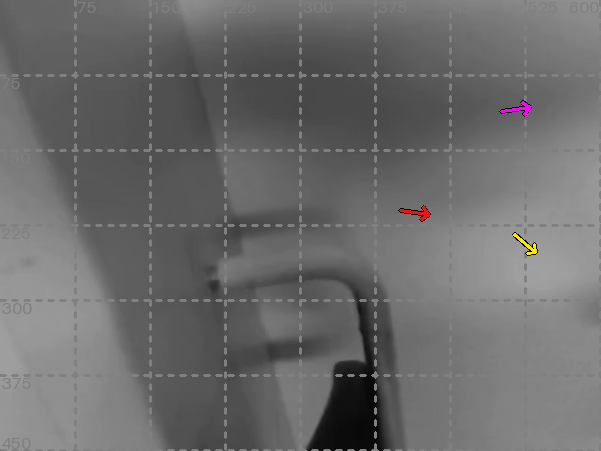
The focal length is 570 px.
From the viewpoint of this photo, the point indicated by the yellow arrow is 128mm away.
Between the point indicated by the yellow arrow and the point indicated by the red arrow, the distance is 25mm.
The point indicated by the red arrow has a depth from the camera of 127mm.
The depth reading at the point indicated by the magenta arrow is 115mm.
